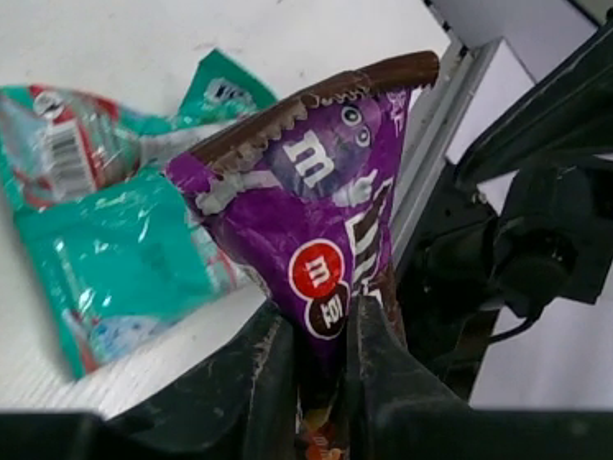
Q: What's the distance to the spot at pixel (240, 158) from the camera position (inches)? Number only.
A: 4.4
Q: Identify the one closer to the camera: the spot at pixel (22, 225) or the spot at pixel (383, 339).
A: spot at pixel (383, 339)
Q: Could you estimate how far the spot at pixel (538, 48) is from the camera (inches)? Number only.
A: 24.6
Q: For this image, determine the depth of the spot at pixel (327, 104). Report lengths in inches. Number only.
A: 4.6
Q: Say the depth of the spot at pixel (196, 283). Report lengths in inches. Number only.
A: 12.8
